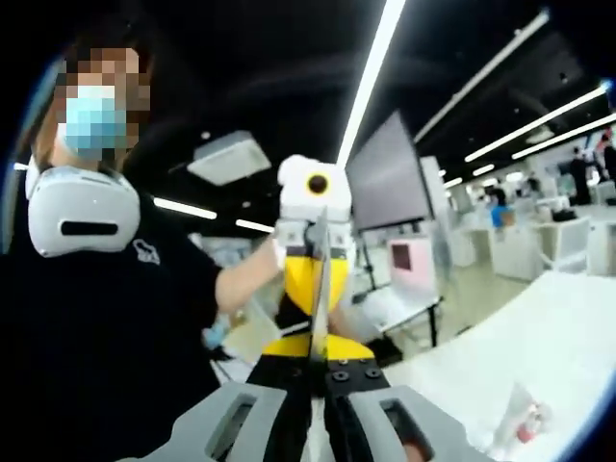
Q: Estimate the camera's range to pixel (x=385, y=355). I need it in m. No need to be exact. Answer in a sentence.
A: From the lens, pixel (x=385, y=355) is about 1.5m away.
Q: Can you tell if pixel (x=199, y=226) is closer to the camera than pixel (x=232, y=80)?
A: no
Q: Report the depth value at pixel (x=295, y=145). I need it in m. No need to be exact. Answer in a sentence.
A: The distance between the lens and pixel (x=295, y=145) is 3.0m.
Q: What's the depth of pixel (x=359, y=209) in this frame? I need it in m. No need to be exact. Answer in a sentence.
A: From the viewpoint of this photo, pixel (x=359, y=209) is 1.0m away.
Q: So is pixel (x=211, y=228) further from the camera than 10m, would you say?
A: no
